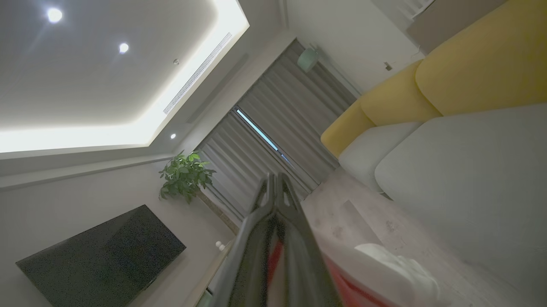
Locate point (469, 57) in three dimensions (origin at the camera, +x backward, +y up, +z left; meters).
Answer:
(-0.885, 0.470, -0.869)

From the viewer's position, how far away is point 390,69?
1994mm

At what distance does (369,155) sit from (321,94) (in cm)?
207.5

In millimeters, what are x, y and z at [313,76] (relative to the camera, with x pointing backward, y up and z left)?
(-3430, 1416, -657)

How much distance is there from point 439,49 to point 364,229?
49.80 inches

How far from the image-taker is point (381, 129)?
1.978 m

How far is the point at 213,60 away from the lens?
2.748 meters

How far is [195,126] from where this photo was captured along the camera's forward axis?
3.668 m

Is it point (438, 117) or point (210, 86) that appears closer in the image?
point (438, 117)

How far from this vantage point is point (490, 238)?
527 millimetres

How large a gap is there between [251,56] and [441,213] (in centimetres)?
337.5

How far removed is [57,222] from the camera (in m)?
1.638

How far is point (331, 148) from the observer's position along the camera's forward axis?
270.5 cm

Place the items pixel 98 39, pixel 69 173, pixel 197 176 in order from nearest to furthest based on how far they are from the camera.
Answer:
pixel 98 39 → pixel 69 173 → pixel 197 176

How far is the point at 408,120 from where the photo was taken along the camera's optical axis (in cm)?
173.9

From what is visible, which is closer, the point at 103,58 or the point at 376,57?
the point at 103,58

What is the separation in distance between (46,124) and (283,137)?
9.379 ft

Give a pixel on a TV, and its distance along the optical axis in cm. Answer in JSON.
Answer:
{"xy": [103, 251], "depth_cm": 167.8}
